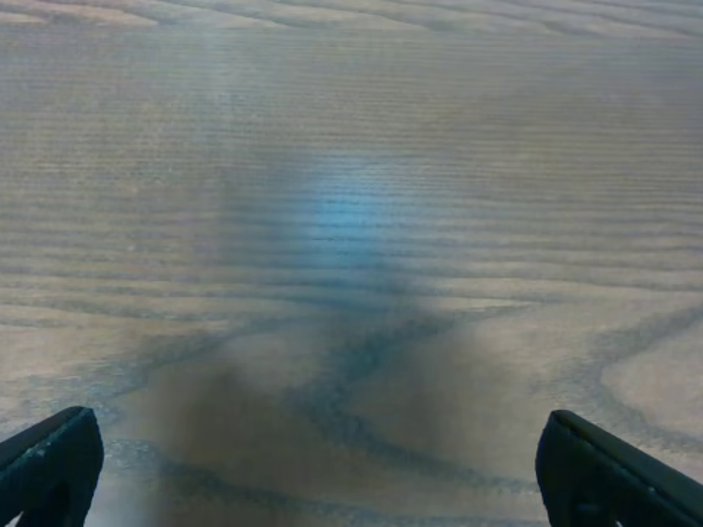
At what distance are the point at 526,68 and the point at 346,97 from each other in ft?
0.378

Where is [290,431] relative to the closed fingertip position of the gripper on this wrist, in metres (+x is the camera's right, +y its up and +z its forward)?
(-0.015, -0.030, 0.084)

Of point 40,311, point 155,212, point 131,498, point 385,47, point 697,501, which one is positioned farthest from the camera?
point 385,47

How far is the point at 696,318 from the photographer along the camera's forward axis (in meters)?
0.230

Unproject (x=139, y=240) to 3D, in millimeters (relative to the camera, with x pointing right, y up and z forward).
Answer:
(-93, 10, 203)

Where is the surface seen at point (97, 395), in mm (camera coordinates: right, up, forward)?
(-96, -50, 172)

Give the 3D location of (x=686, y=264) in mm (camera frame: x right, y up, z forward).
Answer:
(163, 0, 243)

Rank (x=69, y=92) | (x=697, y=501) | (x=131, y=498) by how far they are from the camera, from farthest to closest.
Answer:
(x=69, y=92) > (x=131, y=498) > (x=697, y=501)

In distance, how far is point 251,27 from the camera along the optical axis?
27.4 centimetres

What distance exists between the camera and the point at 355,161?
24.1 cm

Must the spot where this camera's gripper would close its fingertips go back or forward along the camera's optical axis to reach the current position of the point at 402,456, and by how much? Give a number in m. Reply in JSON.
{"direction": "forward", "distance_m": 0.087}

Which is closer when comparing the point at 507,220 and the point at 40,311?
the point at 40,311

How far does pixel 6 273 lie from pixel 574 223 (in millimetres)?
262

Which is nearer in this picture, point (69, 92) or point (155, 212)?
point (155, 212)

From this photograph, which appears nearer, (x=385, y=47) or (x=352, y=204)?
(x=352, y=204)

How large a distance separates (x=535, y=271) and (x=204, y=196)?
158 mm

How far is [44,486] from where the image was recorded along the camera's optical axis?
0.243ft

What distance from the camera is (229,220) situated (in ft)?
0.704

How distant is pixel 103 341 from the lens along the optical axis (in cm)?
18.1

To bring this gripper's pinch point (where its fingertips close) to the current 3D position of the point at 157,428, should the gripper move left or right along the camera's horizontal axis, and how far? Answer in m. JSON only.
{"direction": "left", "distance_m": 0.064}

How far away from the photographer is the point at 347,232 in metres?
0.221

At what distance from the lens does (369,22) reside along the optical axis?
11.42 inches

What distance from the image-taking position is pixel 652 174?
267mm

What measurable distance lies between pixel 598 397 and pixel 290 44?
0.781ft

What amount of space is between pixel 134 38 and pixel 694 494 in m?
0.298

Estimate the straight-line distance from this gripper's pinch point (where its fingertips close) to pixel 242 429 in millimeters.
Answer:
92

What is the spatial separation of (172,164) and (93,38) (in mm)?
100
